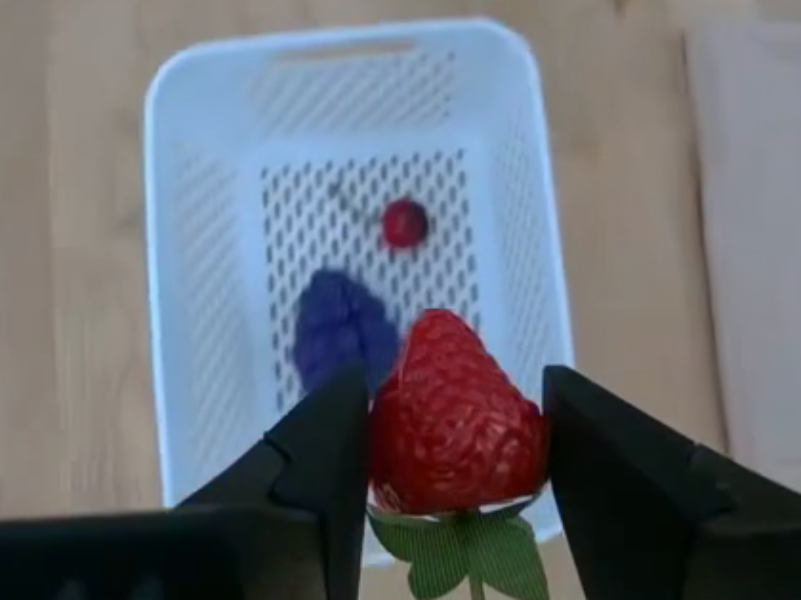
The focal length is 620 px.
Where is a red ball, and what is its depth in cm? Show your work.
Location: (403, 220)
Edge pixels: (405, 199), (405, 246)
Size in the image = 246 - 199 = 47 px
Actual size ~ 2.3 cm
Distance from the camera = focal length * actual size / size in the image = 620 * 2.3 / 47 = 30.3 cm
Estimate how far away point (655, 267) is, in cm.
30.8
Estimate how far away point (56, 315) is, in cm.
30.8
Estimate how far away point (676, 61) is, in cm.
31.9
